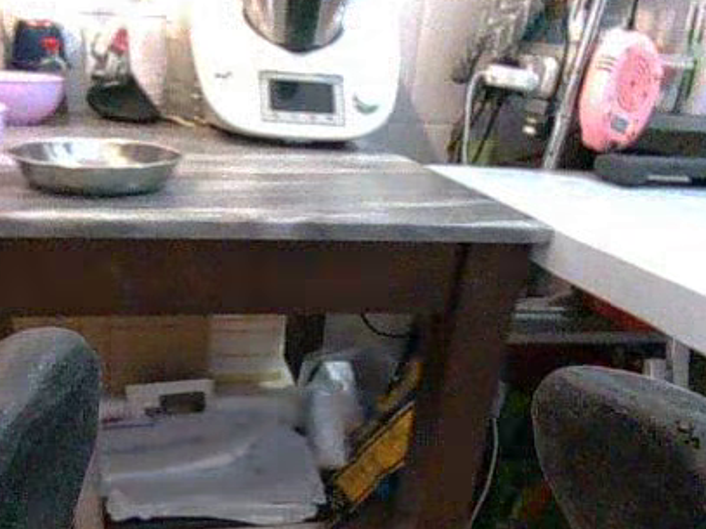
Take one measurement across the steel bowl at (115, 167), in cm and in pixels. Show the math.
Physical span ≈ 12.9 cm
Edge pixels: (21, 167), (174, 167)
Span in pixels = 174 - 21 = 153 px
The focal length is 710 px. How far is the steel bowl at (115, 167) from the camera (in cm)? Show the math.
Depth = focal length × physical span / span in pixels = 710 × 12.9 / 153 = 59.9 cm
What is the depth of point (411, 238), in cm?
61.0
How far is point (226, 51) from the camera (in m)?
0.948
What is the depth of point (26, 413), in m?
0.076
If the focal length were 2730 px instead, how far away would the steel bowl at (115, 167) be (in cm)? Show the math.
Depth = focal length × physical span / span in pixels = 2730 × 12.9 / 153 = 230.2 cm
